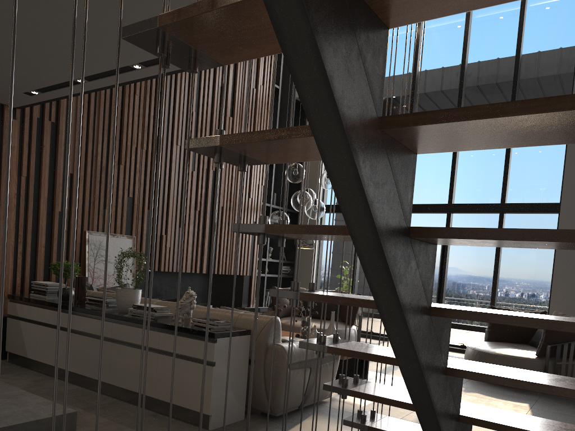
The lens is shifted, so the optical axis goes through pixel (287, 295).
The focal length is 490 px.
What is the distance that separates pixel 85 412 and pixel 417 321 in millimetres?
2634

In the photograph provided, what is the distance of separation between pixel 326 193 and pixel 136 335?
6817 mm

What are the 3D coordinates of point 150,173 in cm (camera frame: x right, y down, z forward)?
(-187, -167, 669)

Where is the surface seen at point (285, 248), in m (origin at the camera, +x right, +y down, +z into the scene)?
(-0.04, -0.98, 10.20)

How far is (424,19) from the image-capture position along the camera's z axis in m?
1.05

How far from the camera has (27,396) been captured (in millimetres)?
3152

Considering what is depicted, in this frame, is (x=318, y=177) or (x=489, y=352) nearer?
(x=489, y=352)

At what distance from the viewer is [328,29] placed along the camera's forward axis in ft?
2.94

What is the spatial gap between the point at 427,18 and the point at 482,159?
26.4 feet

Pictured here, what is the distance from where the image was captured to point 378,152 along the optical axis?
1117 mm

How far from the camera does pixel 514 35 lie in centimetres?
801

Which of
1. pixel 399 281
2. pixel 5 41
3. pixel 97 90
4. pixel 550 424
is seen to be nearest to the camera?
pixel 399 281

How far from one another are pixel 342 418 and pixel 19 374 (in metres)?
3.60

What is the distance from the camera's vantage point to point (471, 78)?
839 cm

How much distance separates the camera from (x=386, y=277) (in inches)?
49.6

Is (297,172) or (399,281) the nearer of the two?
(399,281)

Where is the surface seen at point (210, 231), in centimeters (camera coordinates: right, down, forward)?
(-121, -101, 777)

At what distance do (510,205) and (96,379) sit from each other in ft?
22.3

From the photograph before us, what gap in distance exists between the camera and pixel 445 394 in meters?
1.75

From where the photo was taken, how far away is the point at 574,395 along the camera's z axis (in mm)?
1523

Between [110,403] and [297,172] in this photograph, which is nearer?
[110,403]

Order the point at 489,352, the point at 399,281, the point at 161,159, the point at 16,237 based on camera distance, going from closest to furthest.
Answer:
1. the point at 399,281
2. the point at 16,237
3. the point at 489,352
4. the point at 161,159

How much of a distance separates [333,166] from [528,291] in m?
7.82
